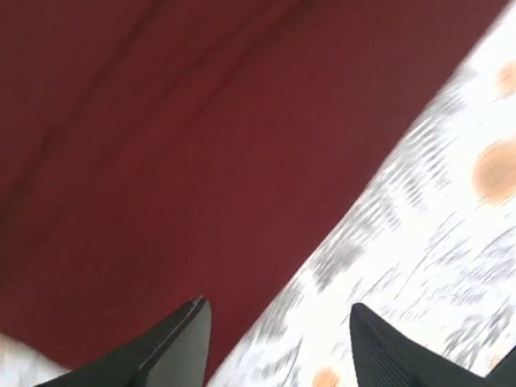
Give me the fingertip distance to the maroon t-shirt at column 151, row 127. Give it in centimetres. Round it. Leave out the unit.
13
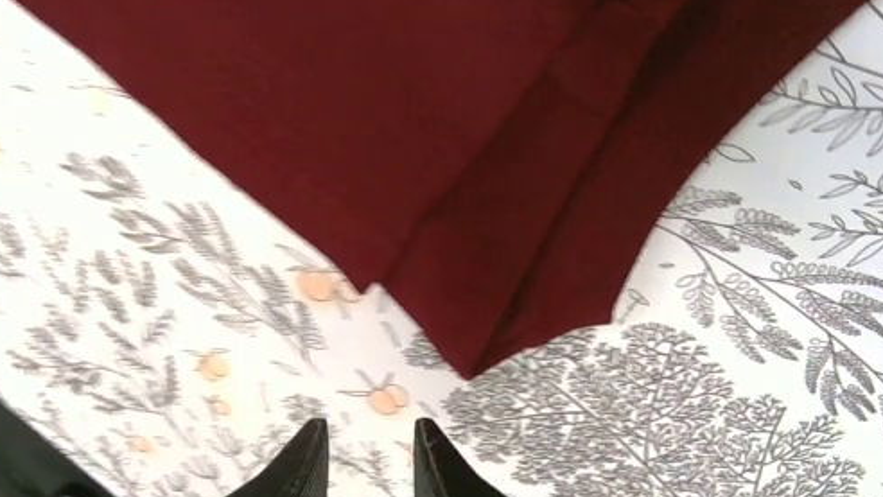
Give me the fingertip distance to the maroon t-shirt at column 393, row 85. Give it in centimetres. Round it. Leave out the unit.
9
